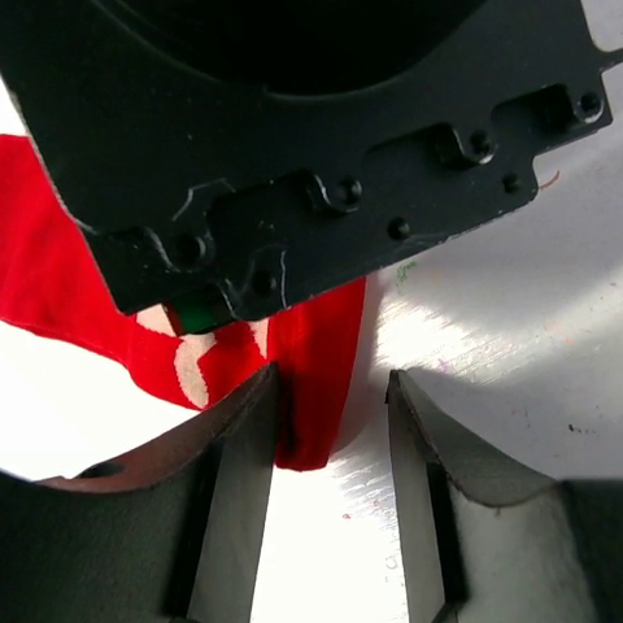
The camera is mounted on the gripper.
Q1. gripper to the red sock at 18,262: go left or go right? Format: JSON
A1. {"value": "left"}

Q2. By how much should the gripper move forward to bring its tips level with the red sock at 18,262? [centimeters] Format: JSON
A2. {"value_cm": 6.9}

